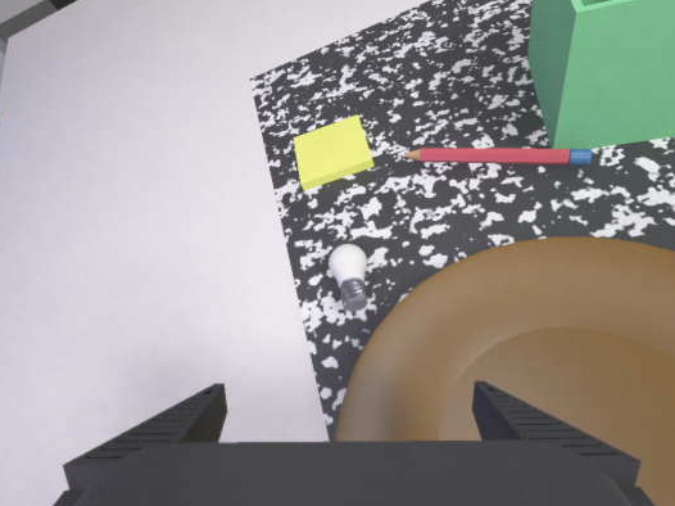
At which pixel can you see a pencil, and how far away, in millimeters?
[502, 156], 257 millimeters

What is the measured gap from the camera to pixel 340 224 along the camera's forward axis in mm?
275

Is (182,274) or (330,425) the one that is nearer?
(330,425)

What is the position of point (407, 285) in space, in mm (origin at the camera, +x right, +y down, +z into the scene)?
(40, 19, 235)

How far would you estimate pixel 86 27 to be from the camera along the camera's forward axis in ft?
2.14

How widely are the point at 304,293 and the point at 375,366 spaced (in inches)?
2.86

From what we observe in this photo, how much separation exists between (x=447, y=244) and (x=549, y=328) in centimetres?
7.3

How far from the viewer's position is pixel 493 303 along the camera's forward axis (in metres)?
0.20

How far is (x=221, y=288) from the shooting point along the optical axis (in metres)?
0.28

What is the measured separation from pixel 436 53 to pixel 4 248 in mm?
418

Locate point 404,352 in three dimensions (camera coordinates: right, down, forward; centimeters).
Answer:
(3.3, 4.9, 20.0)

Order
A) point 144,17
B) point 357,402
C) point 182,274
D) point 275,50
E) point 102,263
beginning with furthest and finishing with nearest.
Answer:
point 144,17 → point 275,50 → point 102,263 → point 182,274 → point 357,402

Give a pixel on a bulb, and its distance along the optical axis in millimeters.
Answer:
[349, 275], 228 millimeters

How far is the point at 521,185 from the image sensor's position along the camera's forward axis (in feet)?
0.82

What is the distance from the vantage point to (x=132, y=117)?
445 mm

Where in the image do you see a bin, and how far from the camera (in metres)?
[632, 48], 0.199 metres

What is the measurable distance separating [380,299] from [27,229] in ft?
1.14

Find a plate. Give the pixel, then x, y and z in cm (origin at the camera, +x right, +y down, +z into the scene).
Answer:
[589, 366], at (11.2, 5.1, 18.0)

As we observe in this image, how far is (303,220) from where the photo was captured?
0.29 m

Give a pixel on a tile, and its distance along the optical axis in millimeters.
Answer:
(331,153), 307 millimeters

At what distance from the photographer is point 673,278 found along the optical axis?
18.2 cm

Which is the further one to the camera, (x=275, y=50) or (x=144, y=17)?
(x=144, y=17)
